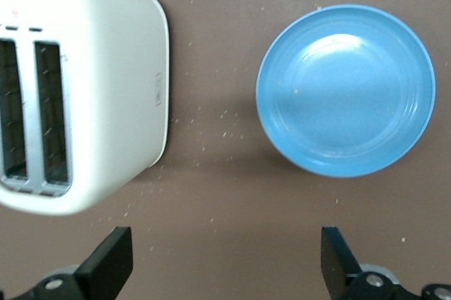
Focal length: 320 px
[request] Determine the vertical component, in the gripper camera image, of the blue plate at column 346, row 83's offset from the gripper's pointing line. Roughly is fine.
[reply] up by 8 centimeters
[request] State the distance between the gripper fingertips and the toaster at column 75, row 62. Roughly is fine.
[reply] about 19 centimeters
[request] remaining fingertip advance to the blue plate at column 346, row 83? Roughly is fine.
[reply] about 23 centimeters
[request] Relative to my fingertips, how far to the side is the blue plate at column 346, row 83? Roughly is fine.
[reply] right by 13 centimeters
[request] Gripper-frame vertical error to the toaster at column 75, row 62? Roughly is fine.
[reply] up by 9 centimeters
